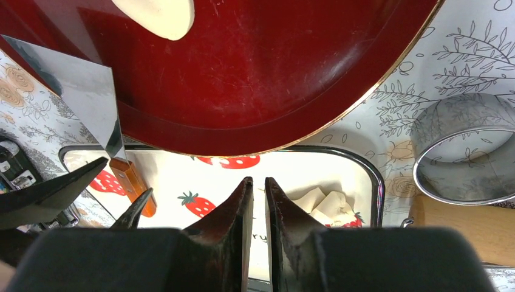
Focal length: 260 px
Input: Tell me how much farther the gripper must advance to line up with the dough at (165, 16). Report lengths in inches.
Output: The dough at (165, 16) is 3.4in ahead.
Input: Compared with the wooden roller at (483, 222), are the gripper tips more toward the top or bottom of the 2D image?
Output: The gripper tips are nearer the top of the 2D image than the wooden roller at (483, 222).
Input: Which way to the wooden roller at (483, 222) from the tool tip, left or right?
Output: Right, judging by the image.
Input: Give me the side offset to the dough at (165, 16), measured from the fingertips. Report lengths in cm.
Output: It's 5.8cm to the left.
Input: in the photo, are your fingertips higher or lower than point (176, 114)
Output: In the photo, the fingertips appear lower than point (176, 114).
